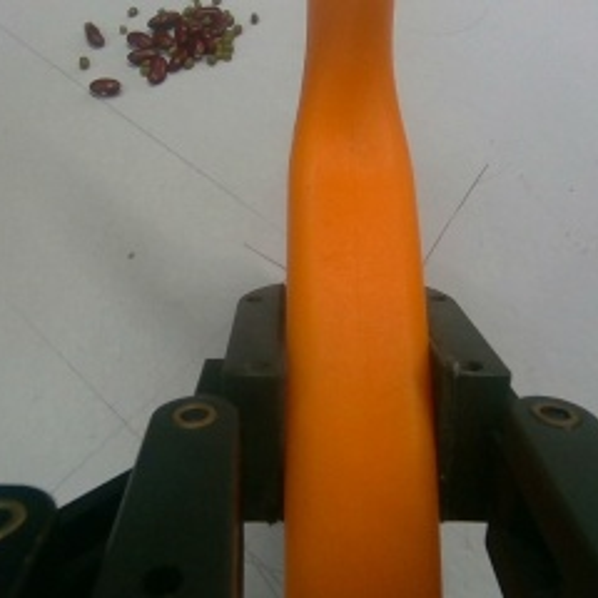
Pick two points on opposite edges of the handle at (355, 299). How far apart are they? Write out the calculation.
Actual span ≈ 2.2 cm
Edges: (287, 301), (424, 297)
Span in pixels = √((424 − 287)² + (301 − 297)²) = 137 px
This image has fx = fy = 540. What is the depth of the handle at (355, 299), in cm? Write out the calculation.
Distance = focal length × actual span / span in pixels = 540 × 2.2 / 137 = 8.7 cm
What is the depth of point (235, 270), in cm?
20.9
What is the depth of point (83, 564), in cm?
6.1
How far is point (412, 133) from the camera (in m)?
0.241
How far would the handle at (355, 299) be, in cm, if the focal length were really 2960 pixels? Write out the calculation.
Distance = focal length × actual span / span in pixels = 2960 × 2.2 / 137 = 47.5 cm
